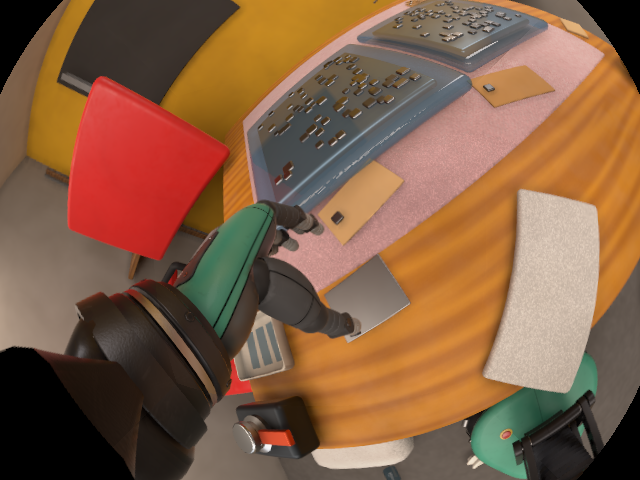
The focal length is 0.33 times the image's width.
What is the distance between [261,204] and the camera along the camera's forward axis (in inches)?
5.20

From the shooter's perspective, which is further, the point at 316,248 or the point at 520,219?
the point at 316,248

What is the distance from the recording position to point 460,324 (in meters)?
0.186

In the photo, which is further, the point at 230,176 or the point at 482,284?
the point at 230,176

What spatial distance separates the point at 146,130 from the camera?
0.447m

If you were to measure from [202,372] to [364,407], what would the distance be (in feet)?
0.852

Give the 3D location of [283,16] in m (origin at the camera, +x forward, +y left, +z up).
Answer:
(0.724, 0.213, 1.302)

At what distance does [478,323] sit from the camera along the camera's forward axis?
0.571ft

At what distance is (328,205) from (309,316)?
0.827 ft

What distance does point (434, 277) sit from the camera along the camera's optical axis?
22.2cm

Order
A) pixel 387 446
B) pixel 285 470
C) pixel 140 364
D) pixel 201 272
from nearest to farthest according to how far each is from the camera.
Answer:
pixel 140 364 → pixel 201 272 → pixel 387 446 → pixel 285 470

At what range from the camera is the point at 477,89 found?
0.735ft

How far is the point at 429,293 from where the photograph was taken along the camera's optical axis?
22.0 centimetres

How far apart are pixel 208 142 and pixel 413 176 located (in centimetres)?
64.6

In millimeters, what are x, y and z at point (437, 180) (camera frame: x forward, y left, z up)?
(246, -157, 80)

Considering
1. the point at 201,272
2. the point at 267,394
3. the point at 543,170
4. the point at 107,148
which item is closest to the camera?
the point at 201,272

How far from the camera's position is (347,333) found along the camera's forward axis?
0.141 meters

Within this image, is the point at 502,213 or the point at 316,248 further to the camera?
the point at 316,248

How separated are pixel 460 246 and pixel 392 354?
153 mm

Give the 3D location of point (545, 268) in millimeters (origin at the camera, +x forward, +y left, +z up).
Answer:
(130, -238, -30)

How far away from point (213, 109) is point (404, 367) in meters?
1.548

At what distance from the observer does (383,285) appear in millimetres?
255

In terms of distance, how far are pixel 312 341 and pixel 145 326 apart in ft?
0.928
